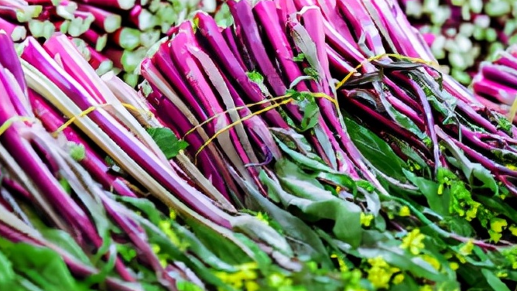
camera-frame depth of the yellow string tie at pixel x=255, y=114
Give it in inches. The camera sees the yellow string tie at pixel x=255, y=114 at a depth of 26.8 inches.
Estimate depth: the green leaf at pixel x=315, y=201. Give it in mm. The green leaf at pixel x=315, y=201 is at a depth of 630 millimetres.
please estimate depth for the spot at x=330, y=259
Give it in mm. The spot at x=330, y=259 is at a depth of 619 millimetres.
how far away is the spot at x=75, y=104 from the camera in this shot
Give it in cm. From the lens, the spot at x=75, y=104 is about 64.3 centimetres away.
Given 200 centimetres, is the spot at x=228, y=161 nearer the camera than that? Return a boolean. true
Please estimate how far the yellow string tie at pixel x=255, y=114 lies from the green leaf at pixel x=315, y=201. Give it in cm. The direct distance between the yellow string tie at pixel x=255, y=114 and the green leaf at pixel x=315, y=201 works out to 8.3 centimetres.
